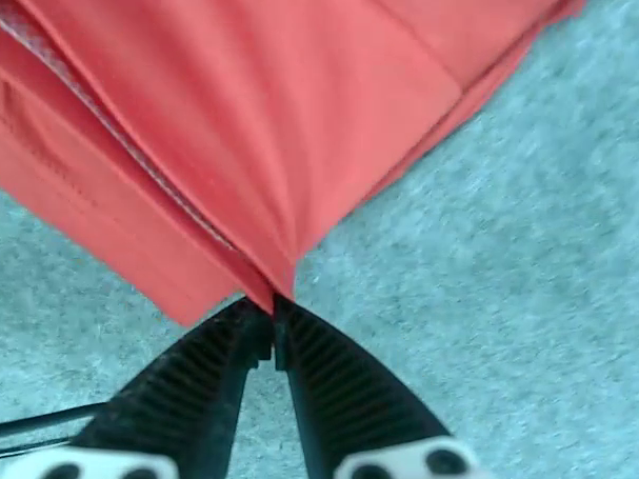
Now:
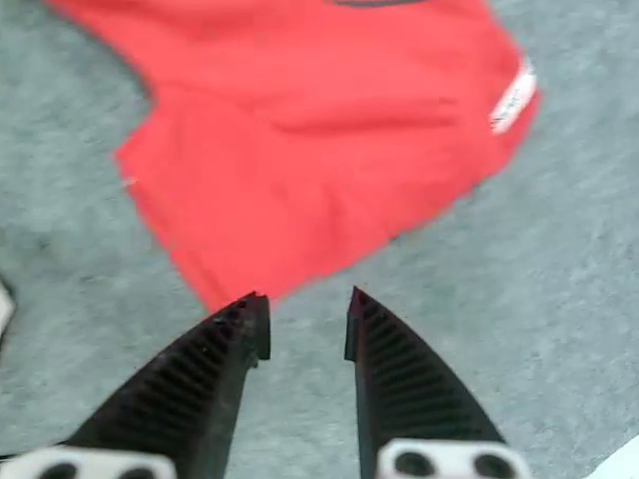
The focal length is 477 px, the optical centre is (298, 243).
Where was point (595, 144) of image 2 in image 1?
out of view
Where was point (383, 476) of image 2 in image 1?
on the gripper
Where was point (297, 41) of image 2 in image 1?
out of view
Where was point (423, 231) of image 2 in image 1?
[467, 135]
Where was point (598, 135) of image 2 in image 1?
out of view
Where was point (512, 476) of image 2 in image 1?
on the gripper
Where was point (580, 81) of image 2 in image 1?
out of view
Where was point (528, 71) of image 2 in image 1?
out of view
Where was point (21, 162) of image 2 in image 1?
out of view
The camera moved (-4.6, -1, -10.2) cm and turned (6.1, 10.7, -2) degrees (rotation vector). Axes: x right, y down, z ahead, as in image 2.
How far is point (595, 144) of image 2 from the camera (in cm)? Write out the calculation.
Same point in image 1: out of view, so can't triangulate
Depth by eye ≈ 29.4 cm
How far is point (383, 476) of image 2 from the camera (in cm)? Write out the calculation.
Same point in image 1: it moves with the camera, so can't triangulate
Depth by eye ≈ 7.3 cm
